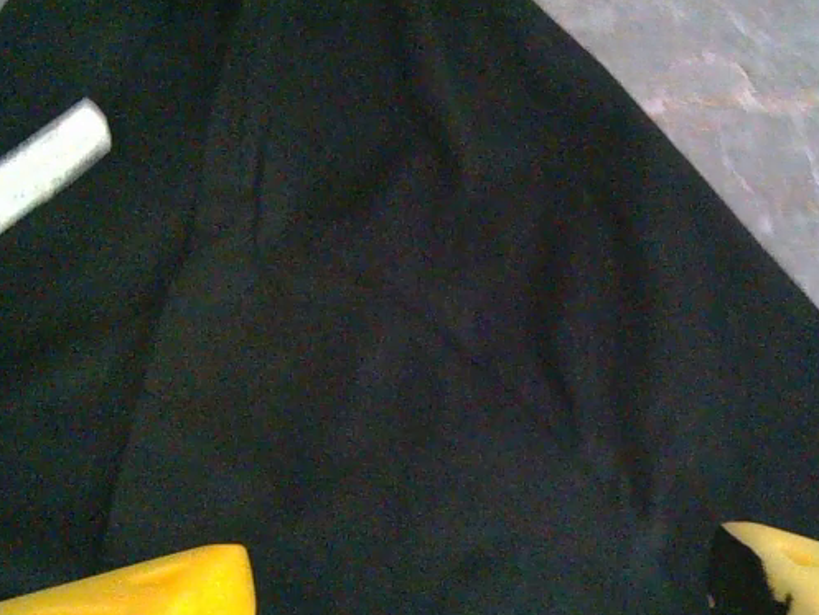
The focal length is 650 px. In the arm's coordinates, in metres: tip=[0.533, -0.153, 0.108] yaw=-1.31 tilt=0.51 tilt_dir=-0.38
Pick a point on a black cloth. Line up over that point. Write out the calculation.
Black cloth: pixel (388, 312)
Spot straight below the gripper: (377, 430)
Error right in the image ≈ 0.004 m
Error up in the image ≈ 0.033 m
Image right, in the arm's axes = (cos(yaw), sin(yaw)) = (cos(-1.31), sin(-1.31)) = (0.258, -0.966)
Image up, in the arm's axes = (-sin(yaw), cos(yaw)) = (0.966, 0.258)
Move = error right × image right + error up × image up = 0.004 × (0.258, -0.966) + 0.033 × (0.966, 0.258) = (0.033, 0.005) m
Goal = tip + move = (0.533, -0.153) + (0.033, 0.005) = (0.566, -0.148) m
Length of the move = √(0.033² + 0.005²) = 0.033 m
Lined up already (within 0.02 m)? 0.033 ≥ 0.02, so no
